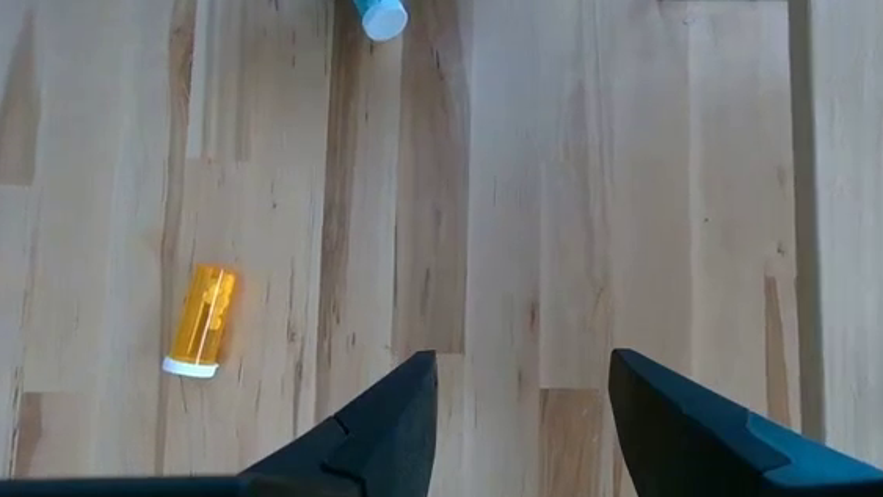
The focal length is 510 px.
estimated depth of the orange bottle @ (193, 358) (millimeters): 283
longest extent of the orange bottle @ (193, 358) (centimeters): 6
